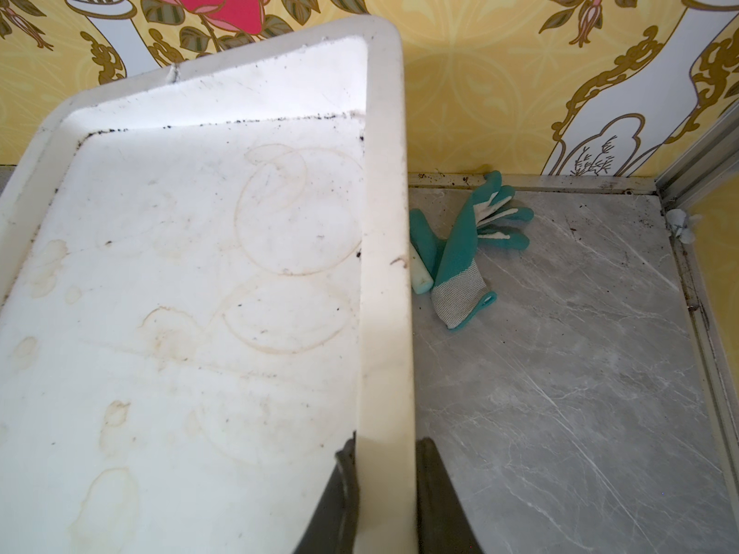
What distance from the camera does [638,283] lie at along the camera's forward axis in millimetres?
362

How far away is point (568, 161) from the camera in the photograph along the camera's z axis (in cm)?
39.6

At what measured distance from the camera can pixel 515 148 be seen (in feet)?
1.272

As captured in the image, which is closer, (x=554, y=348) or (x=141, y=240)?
(x=141, y=240)

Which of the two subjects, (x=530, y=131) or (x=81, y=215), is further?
(x=530, y=131)

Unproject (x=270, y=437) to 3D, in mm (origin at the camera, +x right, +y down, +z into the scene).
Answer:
(-36, 55, 115)

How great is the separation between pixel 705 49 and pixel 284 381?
44.8 cm

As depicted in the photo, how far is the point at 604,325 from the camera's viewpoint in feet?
1.142

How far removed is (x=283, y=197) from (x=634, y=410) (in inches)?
15.53

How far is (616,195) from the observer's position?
1.332ft

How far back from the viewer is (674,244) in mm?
377

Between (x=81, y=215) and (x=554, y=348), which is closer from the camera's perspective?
(x=81, y=215)

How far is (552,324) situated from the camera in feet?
1.162

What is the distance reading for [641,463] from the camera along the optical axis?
29.9 cm

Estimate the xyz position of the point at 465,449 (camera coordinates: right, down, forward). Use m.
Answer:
(0.100, 0.166, 0.319)

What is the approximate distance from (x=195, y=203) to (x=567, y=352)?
1.235ft

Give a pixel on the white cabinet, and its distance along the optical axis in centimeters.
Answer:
(385,240), 10.7 centimeters

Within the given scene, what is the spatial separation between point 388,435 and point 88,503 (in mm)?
124
